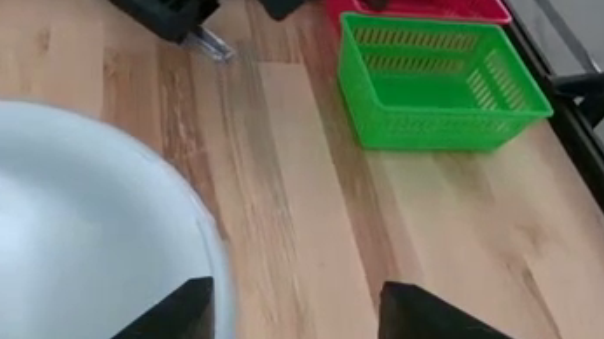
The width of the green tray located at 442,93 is 6.4 inches.
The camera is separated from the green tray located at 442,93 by 20.6 inches.
